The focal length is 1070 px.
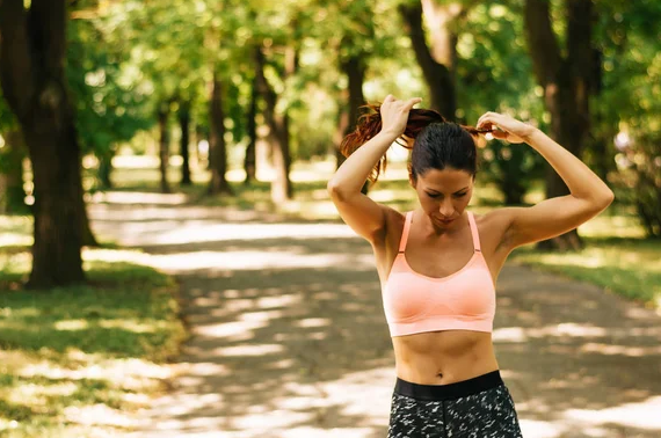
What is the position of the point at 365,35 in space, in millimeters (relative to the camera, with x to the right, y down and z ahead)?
(909, -4726, 27465)

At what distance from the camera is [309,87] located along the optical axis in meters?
31.4

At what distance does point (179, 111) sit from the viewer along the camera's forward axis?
155 ft

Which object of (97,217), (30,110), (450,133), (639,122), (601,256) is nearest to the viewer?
(450,133)

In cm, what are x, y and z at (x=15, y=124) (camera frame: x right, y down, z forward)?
(-513, -154, 1735)

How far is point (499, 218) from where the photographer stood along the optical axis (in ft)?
11.9

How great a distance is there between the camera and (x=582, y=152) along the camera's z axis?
1994 cm

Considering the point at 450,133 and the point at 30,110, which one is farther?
the point at 30,110

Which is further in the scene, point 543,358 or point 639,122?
point 639,122

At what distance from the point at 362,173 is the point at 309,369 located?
252 inches

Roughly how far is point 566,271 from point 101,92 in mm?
8054

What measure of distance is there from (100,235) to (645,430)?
726 inches

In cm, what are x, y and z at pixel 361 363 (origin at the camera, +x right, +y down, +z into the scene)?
(29, 134, 990)

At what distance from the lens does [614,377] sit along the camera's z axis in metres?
9.18

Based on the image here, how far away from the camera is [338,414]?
312 inches

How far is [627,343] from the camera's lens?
10.7 meters

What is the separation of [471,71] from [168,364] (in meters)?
25.7

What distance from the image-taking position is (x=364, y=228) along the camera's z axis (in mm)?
3561

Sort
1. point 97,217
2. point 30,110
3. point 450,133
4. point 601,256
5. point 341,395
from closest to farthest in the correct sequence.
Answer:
point 450,133, point 341,395, point 30,110, point 601,256, point 97,217

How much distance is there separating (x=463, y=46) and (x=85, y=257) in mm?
20427

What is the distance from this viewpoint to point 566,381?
899 centimetres

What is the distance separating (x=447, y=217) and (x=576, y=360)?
687cm

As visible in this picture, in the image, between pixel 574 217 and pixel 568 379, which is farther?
pixel 568 379
